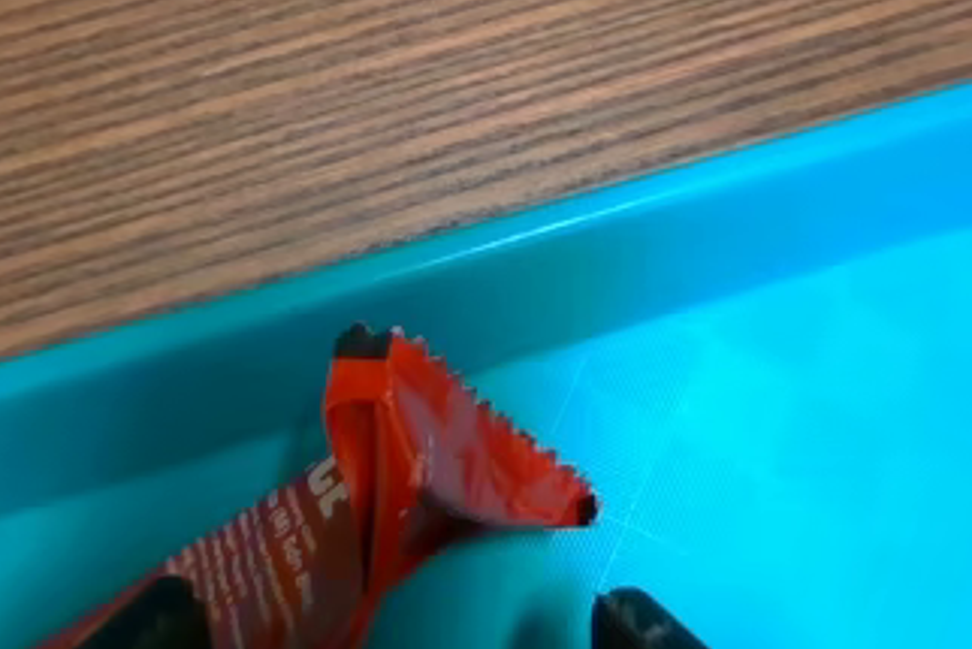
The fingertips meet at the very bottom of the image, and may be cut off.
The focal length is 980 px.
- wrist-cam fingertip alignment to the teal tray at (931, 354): 6.8 cm right / 0.9 cm up.
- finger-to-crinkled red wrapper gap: 1.6 cm.
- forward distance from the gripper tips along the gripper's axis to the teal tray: 3.7 cm.
